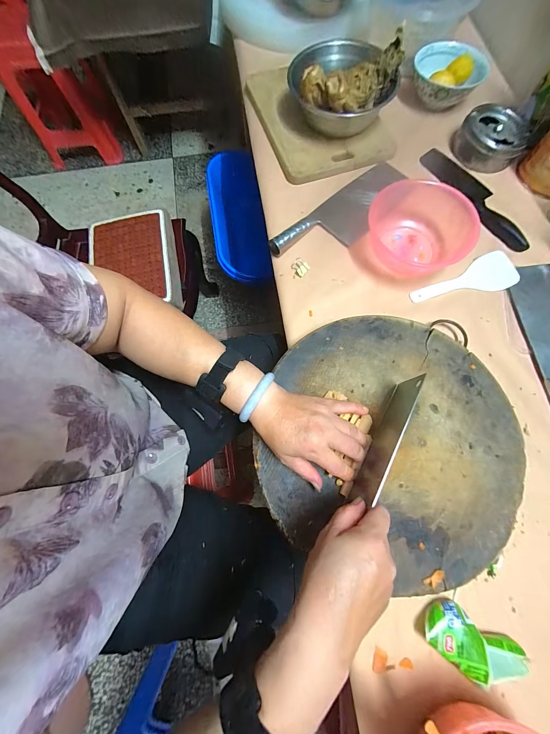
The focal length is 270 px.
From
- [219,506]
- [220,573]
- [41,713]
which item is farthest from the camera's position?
[219,506]

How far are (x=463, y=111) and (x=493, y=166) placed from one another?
16.2 cm

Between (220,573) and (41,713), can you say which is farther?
(220,573)

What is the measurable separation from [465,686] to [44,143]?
2280 mm

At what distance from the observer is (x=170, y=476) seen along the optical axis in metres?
0.36

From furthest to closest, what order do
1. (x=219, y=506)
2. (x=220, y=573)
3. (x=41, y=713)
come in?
(x=219, y=506), (x=220, y=573), (x=41, y=713)

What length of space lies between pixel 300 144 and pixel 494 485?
0.69m

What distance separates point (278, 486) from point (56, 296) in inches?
12.49

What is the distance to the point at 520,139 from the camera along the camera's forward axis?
0.54 metres

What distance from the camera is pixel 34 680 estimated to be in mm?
143

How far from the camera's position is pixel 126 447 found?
0.27 meters

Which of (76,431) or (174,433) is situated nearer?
(76,431)

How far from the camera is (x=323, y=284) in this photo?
492mm

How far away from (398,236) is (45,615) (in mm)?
652

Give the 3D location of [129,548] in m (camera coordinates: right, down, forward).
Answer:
(-0.128, 0.160, 0.239)

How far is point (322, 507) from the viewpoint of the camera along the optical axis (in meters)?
0.35

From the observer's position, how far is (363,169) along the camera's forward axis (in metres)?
0.56

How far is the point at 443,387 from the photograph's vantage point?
39.4 cm

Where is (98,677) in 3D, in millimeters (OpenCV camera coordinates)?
(-599, 1052, 919)

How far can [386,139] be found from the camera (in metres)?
0.57

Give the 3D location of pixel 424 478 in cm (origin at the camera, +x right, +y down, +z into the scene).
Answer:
(19.8, 14.8, 36.0)

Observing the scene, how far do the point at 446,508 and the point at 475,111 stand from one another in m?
0.73

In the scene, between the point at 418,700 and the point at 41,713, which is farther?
the point at 418,700
